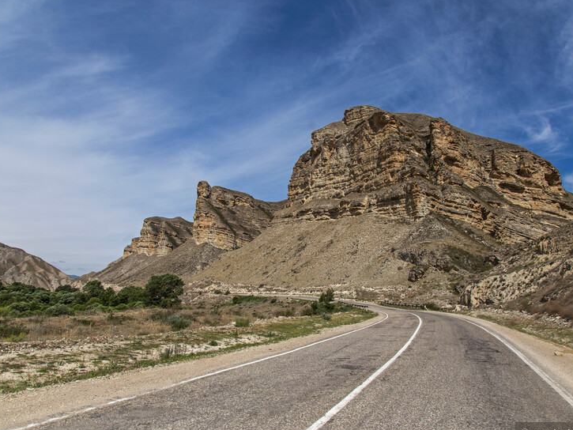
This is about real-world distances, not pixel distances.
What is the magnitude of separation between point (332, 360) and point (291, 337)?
6455mm

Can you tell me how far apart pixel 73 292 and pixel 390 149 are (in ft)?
207

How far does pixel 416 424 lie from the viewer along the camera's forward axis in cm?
451

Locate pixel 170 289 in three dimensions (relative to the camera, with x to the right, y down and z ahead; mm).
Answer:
(-15681, 10172, 51424)

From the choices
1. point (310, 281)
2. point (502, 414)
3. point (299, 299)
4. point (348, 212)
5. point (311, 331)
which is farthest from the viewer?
point (348, 212)

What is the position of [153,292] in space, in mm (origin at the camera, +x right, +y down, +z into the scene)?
(-17602, 10405, 50603)

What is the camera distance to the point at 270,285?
67.5 m

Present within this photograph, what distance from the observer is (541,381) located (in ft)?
21.8

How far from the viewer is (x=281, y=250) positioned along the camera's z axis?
257 feet

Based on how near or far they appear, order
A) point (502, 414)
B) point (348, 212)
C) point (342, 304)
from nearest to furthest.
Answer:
point (502, 414)
point (342, 304)
point (348, 212)

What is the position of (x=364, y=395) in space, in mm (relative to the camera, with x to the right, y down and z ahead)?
(1237, 2834, 5750)

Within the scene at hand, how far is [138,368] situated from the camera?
358 inches

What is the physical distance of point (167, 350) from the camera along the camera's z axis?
10907 millimetres

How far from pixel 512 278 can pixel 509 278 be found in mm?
383

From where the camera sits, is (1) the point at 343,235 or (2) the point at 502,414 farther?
(1) the point at 343,235

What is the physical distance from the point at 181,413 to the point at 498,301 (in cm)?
2874

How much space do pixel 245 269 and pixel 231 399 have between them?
7452 cm

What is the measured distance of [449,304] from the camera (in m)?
35.8

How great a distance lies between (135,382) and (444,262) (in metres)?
47.0

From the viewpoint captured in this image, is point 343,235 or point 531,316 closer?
point 531,316

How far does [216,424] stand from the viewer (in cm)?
472

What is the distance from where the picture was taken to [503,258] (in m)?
33.4

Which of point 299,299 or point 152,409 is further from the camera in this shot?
point 299,299
